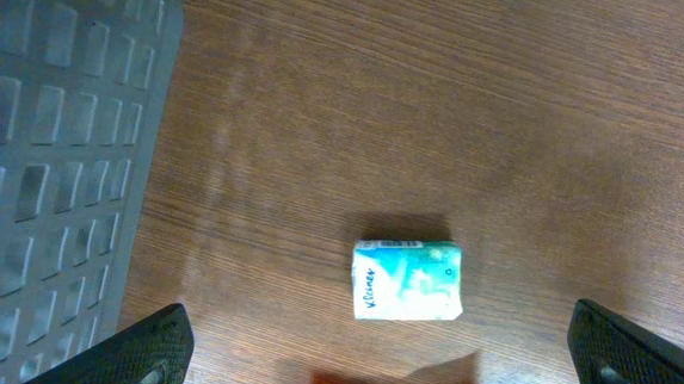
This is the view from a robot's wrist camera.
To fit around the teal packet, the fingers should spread 3 inches.
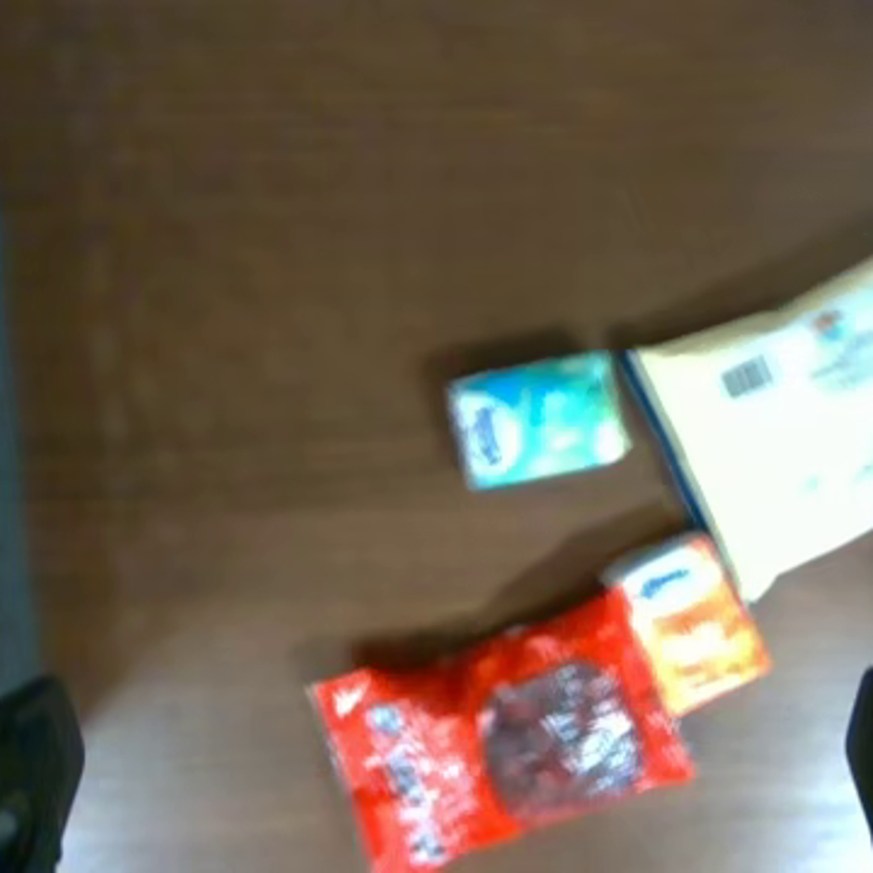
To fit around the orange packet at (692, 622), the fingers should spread 2 inches.
